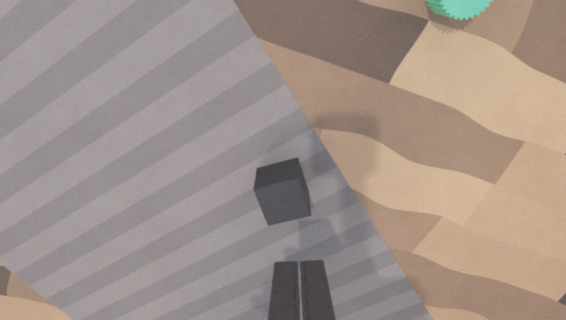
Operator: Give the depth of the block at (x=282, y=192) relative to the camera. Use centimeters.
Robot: approx. 19.8 cm
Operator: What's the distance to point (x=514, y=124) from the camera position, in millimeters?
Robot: approx. 207 mm
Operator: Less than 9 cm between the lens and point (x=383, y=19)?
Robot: no
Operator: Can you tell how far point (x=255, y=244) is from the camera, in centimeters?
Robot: approx. 24.8 cm
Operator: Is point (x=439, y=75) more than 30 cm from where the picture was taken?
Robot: no
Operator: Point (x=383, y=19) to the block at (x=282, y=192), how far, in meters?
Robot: approx. 0.103 m
